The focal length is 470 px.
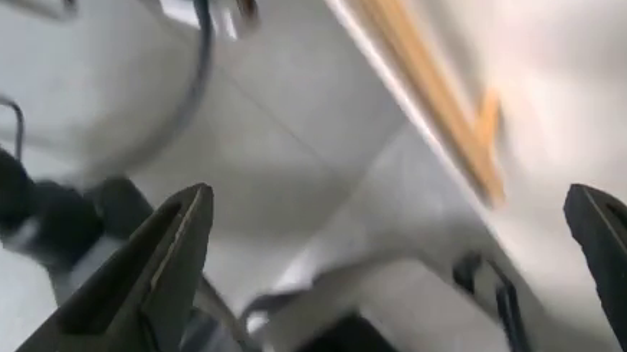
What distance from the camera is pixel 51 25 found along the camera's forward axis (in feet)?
1.998

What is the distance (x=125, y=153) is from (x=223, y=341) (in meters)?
0.403

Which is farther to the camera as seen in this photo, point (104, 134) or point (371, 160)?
point (371, 160)

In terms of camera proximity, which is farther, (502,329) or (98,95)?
(98,95)

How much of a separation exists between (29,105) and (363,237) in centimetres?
60.5

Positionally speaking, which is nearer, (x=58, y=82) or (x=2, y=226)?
(x=2, y=226)

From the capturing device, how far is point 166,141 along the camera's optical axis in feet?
2.469

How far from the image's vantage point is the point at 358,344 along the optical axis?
1.979 feet

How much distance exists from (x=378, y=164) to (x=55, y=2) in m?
0.622

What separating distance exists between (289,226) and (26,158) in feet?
1.561

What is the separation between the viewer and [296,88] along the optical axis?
0.817 metres

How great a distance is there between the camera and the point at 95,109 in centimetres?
68.0

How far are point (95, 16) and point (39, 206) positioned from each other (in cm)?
25.8

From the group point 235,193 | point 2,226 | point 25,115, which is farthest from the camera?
point 235,193

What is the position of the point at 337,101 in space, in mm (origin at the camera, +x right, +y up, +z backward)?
(46, 136, -871)

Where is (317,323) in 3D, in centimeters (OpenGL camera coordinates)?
(0.6, -20.7, -64.5)

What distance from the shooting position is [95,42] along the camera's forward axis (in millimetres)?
641

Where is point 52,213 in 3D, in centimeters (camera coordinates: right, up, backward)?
(-27.1, -4.0, -51.5)

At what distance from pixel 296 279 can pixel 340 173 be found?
0.258m

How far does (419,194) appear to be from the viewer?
2.967 feet

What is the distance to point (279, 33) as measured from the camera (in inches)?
29.70

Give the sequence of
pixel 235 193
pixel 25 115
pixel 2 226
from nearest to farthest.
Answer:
1. pixel 2 226
2. pixel 25 115
3. pixel 235 193

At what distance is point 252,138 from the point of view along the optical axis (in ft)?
2.714
